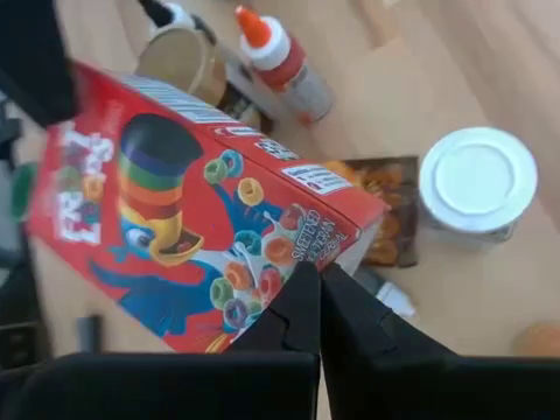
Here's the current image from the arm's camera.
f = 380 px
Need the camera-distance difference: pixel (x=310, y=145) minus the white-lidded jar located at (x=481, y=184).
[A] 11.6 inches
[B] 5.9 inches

B

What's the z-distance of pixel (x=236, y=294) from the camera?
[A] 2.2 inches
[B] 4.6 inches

B

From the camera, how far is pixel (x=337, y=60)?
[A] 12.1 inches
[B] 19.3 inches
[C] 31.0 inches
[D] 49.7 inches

A

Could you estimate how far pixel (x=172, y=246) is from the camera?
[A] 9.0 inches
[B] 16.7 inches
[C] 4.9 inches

C

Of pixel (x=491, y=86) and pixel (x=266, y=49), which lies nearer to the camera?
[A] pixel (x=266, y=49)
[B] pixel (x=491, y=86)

A

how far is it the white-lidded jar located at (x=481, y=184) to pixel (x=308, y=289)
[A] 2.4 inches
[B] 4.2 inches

B

